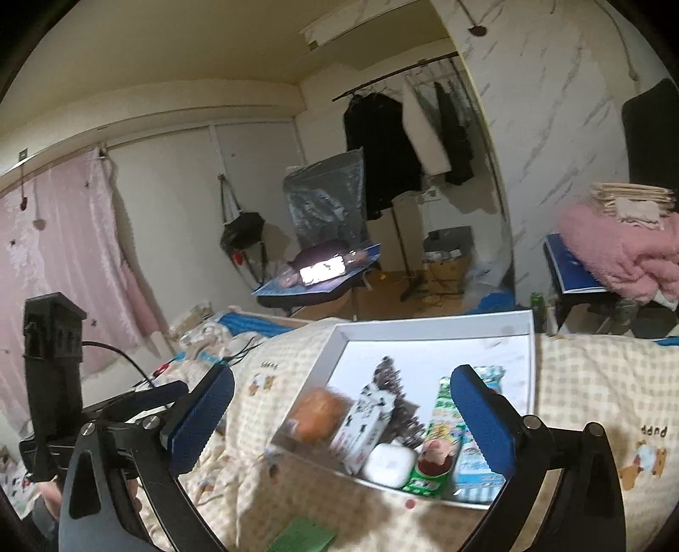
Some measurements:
[INFO] the surface at (x=494, y=195) depth from viewpoint: 1.34 m.
[INFO] depth to the surface at (x=252, y=507): 0.22 m.
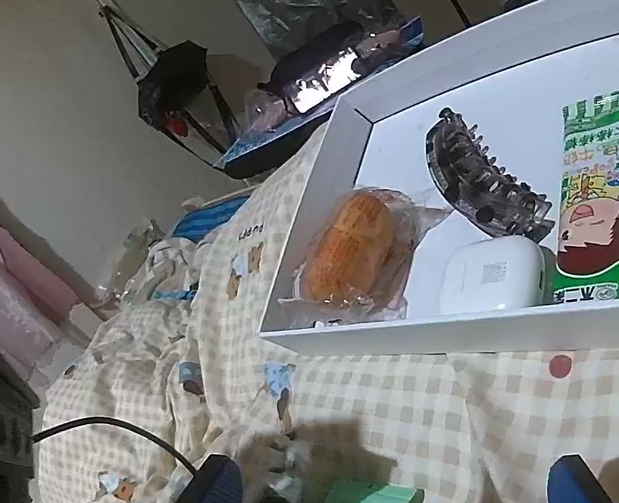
[INFO] the surface at (x=554, y=470) depth from viewpoint: 0.09 m.
[INFO] depth to the surface at (x=319, y=428): 0.24 m.
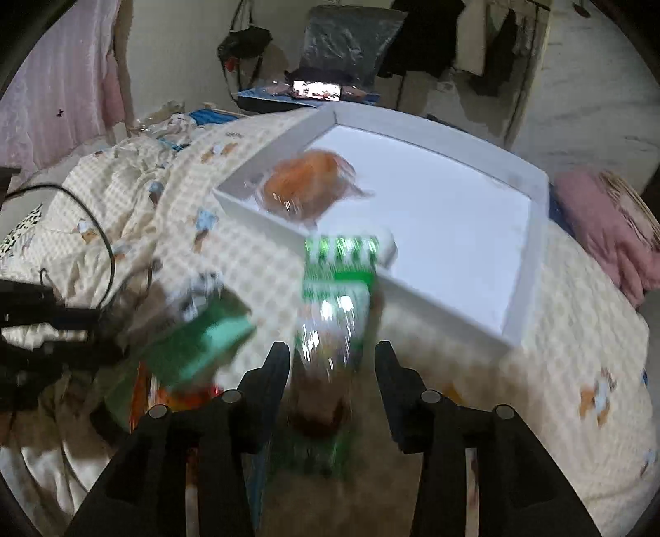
[INFO] the surface at (x=259, y=310) depth from viewpoint: 0.18 m.
[INFO] depth to the surface at (x=503, y=168): 0.20 m.
